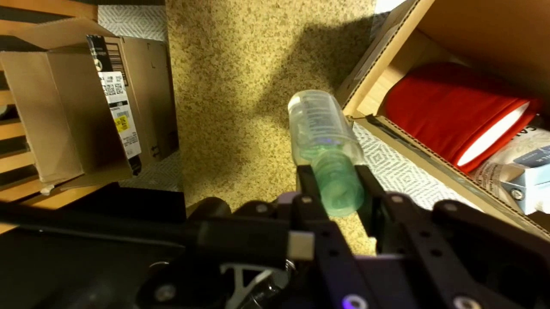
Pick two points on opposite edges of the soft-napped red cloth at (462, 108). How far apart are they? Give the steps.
Physical size ≈ 17.7 cm
Edge pixels: (410, 72), (508, 141)
Size in pixels = √((508 - 410)² + (141 - 72)²) = 120 px
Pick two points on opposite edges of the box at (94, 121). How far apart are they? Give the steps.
Physical size ≈ 28.4 cm
Edge pixels: (76, 18), (106, 182)
Size in pixels = √((106 - 76)² + (182 - 18)²) = 167 px
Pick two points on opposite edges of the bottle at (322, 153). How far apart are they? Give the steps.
Physical size ≈ 3.6 cm
Edge pixels: (301, 164), (356, 137)
Size in pixels = √((356 - 301)² + (164 - 137)²) = 61 px
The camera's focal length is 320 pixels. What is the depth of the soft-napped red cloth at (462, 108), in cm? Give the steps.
Depth = focal length × physical size / size in pixels = 320 × 17.7 / 120 = 47.2 cm
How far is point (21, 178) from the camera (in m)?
0.64
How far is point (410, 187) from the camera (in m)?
0.59
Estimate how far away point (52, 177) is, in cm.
60.1
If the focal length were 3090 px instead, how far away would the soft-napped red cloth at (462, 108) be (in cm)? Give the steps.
Depth = focal length × physical size / size in pixels = 3090 × 17.7 / 120 = 455.8 cm
